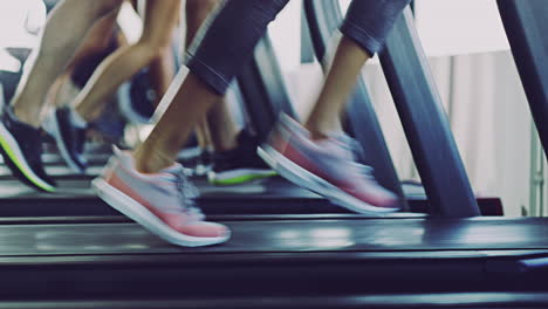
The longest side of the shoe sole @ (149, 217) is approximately 0.25m.
